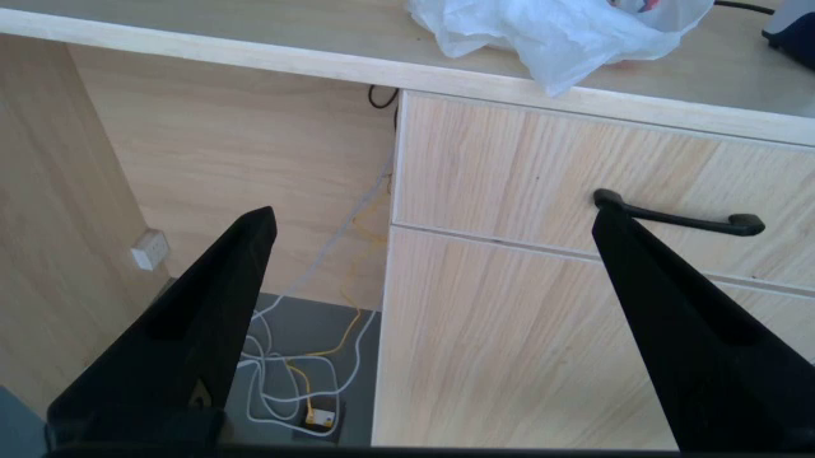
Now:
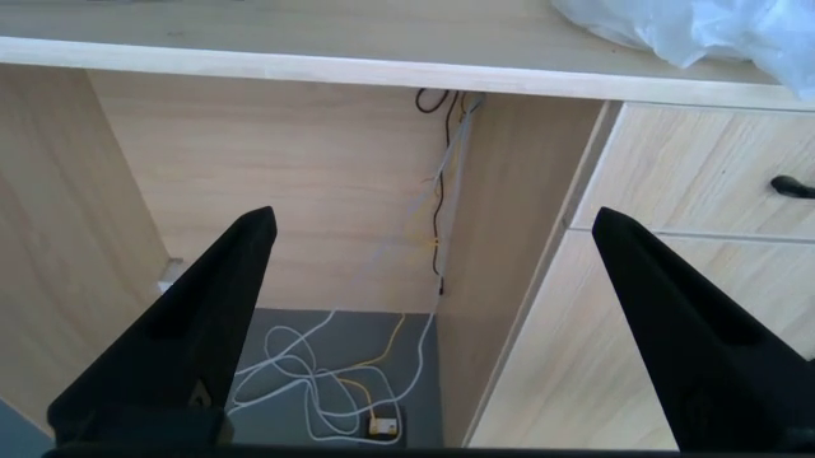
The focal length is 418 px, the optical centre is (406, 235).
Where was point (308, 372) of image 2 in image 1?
[260, 354]
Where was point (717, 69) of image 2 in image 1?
[501, 61]
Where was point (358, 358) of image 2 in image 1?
[312, 348]
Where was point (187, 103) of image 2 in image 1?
[157, 80]
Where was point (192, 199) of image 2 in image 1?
[166, 172]
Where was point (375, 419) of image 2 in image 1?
[312, 409]
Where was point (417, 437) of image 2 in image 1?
[349, 432]
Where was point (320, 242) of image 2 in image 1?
[284, 228]
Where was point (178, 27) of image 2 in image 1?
out of view
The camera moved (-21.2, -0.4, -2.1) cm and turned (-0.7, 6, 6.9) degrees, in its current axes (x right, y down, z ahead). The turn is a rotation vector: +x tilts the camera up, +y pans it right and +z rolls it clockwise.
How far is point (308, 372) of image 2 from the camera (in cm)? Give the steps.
Same point in image 1: (260, 354)
Lens distortion: small
With the camera's turn undone = (260, 354) rotated by (0.7, -6, -6.9) degrees = (226, 373)
Disparity in x = 226 − 308 = -82 px
Pixels from centre = 226 − 406 = -180 px
Depth = (focal length × move right − pixels from centre × move ahead) ÷ disparity = (418 × (-21.2) − (-180) × (-2.1)) ÷ (-82) = (-8861.6 − 378) ÷ (-82) = -9239.6 ÷ (-82) = 112.7 cm
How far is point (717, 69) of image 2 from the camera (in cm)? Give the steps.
Same point in image 1: (501, 61)
Lens distortion: small
With the camera's turn undone = (501, 61) rotated by (0.7, -6, -6.9) degrees = (435, 50)
Disparity in x = 435 − 717 = -282 px
Pixels from centre = 435 − 406 = 29 px
Depth = (focal length × move right − pixels from centre × move ahead) ÷ disparity = (418 × (-21.2) − 29 × (-2.1)) ÷ (-282) = (-8861.6 − (-60.9)) ÷ (-282) = -8800.7 ÷ (-282) = 31.2 cm
